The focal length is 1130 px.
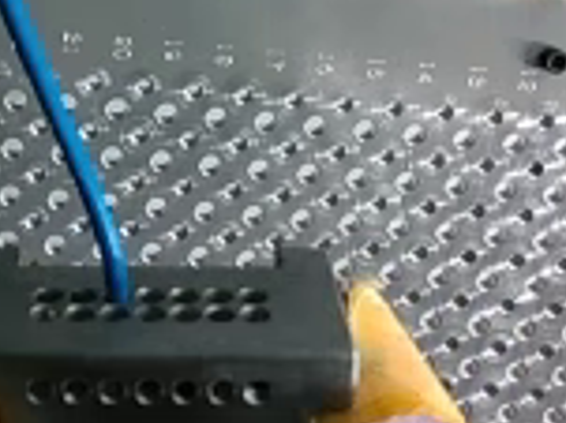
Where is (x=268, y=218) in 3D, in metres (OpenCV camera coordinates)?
(-0.006, 0.003, 0.465)

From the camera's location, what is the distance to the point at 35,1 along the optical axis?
0.422m

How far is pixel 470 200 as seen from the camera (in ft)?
1.554

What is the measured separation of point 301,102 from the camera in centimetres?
45.0

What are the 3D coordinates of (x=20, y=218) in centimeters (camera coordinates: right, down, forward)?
(-10.6, 0.3, 45.1)

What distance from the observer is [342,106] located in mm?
456

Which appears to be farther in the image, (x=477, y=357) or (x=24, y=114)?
(x=477, y=357)

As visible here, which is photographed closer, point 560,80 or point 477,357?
point 560,80

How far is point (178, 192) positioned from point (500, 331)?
0.493ft

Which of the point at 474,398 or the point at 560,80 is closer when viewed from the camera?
the point at 560,80

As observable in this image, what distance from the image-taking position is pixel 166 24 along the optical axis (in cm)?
43.2

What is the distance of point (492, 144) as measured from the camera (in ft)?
1.530

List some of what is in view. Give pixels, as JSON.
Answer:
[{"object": "dark grey connector", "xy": [151, 320]}, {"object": "blue cable", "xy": [5, 9]}]

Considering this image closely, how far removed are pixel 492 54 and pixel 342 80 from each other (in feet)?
0.192

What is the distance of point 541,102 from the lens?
46.3 cm

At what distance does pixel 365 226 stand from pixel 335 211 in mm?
14

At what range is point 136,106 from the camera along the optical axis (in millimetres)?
441

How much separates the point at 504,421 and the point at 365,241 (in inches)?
4.19
